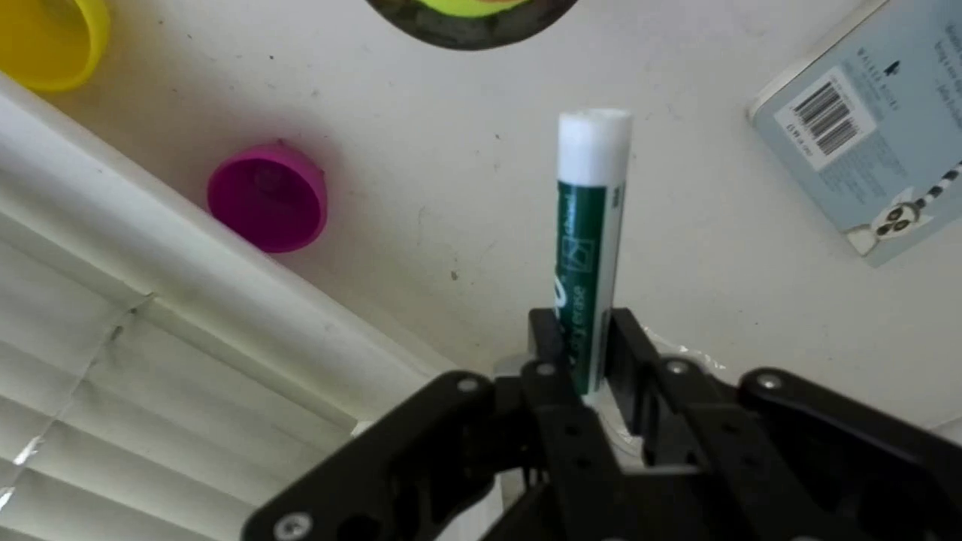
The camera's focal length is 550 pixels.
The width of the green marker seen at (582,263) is 0.016 metres.
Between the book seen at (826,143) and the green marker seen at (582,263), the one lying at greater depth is the book.
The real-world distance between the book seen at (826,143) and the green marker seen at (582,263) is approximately 0.244 metres.
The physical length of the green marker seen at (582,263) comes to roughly 0.081 metres.
